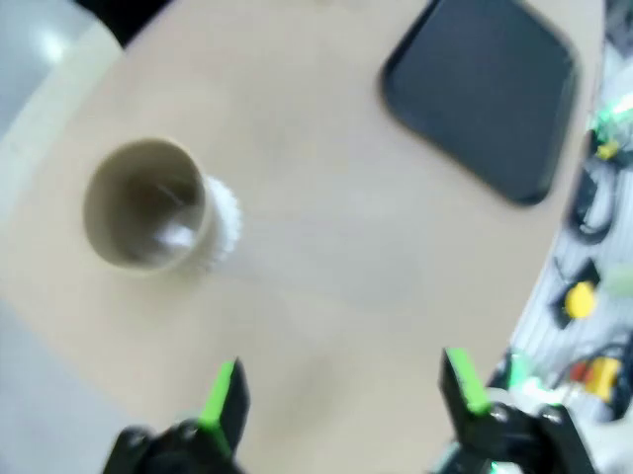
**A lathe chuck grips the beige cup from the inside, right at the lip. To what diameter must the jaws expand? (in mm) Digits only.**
75

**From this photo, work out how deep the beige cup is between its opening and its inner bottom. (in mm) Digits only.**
155

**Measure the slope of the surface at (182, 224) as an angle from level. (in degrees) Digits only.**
7

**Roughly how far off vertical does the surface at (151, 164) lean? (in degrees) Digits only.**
1

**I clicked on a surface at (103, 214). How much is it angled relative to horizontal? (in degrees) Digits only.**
87

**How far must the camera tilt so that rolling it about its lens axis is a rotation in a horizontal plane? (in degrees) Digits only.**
10

